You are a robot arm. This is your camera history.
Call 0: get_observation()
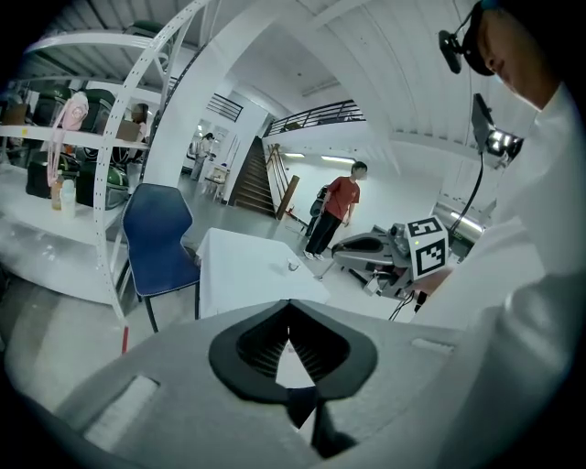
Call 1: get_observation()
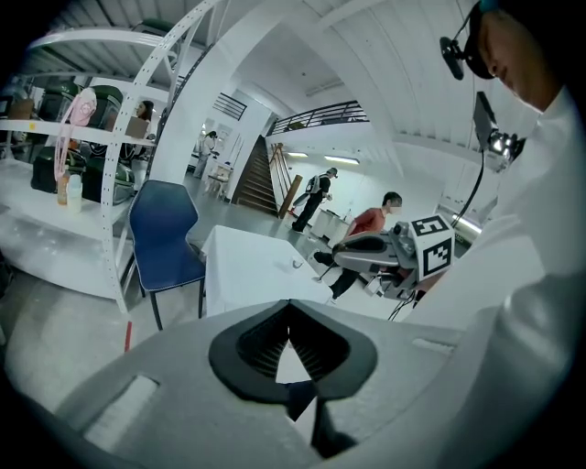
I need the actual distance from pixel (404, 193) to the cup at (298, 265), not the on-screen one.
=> ~3.47 m
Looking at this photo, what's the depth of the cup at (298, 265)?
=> ~0.75 m
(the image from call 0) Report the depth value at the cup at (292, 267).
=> ~0.73 m
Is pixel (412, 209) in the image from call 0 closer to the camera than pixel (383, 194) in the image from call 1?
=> Yep
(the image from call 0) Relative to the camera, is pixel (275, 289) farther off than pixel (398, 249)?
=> Yep
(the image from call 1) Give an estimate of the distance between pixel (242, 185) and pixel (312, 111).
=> ~3.52 m
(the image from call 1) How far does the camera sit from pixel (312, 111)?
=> ~3.66 m
